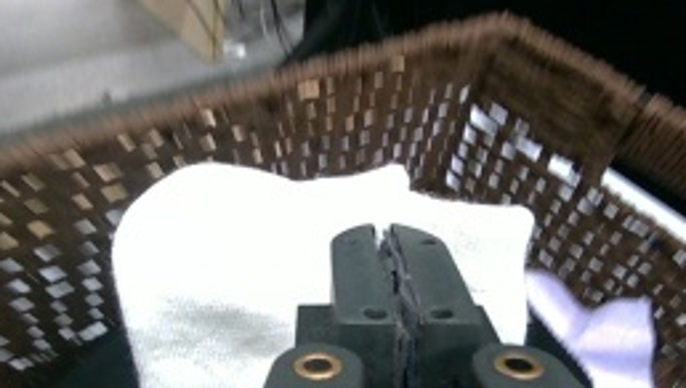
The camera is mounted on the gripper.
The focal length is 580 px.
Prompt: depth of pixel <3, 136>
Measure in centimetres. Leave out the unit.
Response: 122.3

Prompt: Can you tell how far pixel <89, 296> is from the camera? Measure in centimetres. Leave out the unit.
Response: 22.9

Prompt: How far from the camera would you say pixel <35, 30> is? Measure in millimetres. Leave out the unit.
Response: 1556

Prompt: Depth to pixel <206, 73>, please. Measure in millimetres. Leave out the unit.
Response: 1557

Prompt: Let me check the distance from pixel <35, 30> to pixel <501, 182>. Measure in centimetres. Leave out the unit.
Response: 158.3

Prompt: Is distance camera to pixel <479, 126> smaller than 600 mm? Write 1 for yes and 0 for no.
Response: 1

